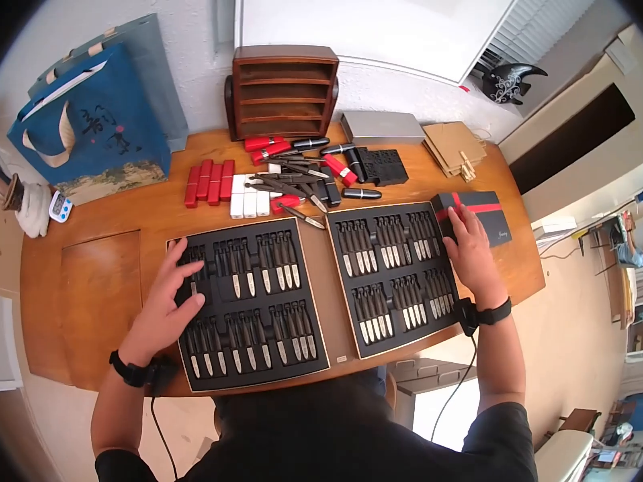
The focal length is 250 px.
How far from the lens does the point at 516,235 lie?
0.53m

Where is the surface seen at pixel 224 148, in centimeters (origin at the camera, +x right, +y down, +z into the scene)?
(-19.1, -18.3, 43.6)

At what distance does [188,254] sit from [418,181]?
0.46 meters

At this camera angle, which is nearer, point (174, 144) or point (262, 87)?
point (262, 87)

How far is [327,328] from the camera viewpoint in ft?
1.19

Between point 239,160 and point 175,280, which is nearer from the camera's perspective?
point 175,280

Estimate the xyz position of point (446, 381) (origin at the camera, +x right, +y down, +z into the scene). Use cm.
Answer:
(40.5, 45.9, 63.5)

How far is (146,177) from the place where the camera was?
1.194ft

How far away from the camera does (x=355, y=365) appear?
366 millimetres

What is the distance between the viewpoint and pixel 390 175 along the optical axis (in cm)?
46.4

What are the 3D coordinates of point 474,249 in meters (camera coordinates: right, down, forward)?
(0.256, 0.012, 0.360)

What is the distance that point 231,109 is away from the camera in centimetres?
35.3

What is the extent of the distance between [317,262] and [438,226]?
0.825ft

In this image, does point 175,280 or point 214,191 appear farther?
point 214,191

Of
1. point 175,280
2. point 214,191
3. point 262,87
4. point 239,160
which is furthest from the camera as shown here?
point 239,160

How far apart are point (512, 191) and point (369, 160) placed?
0.52 m

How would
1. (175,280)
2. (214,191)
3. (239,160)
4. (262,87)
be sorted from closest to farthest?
(175,280) < (262,87) < (214,191) < (239,160)

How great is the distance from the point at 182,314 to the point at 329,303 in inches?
8.63

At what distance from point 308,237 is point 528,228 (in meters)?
0.67

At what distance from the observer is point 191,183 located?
38.5cm

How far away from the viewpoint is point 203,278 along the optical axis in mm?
354

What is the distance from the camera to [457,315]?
0.39 meters

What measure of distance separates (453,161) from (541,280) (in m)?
0.46
